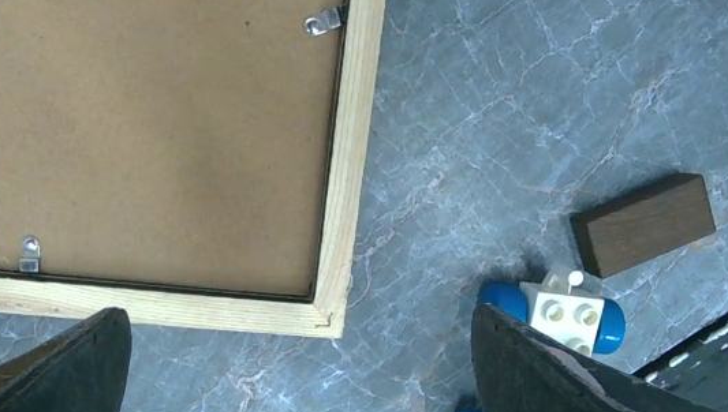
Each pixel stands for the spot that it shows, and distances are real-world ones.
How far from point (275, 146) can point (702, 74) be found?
0.669ft

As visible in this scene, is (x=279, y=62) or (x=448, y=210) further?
(x=448, y=210)

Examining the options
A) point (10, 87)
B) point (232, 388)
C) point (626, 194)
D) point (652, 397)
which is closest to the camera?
point (652, 397)

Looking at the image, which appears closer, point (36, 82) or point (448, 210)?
point (36, 82)

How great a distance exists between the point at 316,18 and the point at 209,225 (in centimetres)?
9.8

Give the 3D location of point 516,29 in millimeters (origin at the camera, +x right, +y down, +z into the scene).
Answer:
(67, -78, 277)

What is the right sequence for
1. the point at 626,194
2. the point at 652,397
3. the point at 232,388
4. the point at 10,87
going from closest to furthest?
the point at 652,397 → the point at 10,87 → the point at 232,388 → the point at 626,194

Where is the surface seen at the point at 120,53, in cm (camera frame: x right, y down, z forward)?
(-10.0, -6.2, 23.7)

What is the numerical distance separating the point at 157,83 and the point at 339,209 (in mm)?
92

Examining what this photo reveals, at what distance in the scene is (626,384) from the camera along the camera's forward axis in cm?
9.7

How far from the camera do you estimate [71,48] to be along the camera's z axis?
233 mm

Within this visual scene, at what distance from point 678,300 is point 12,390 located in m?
0.310

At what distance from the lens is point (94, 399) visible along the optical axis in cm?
11.5

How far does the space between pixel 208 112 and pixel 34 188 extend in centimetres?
8.0

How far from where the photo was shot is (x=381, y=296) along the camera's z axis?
28.1 cm

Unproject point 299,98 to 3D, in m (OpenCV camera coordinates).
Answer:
(-0.028, -0.045, 0.253)

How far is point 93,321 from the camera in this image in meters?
0.122

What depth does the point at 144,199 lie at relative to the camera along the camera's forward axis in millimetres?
246

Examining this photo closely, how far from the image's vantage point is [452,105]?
0.906ft

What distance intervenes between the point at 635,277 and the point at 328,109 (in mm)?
175

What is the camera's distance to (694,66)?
0.968 ft

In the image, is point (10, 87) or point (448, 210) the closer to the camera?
point (10, 87)

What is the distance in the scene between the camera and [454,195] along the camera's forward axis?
28.2 cm
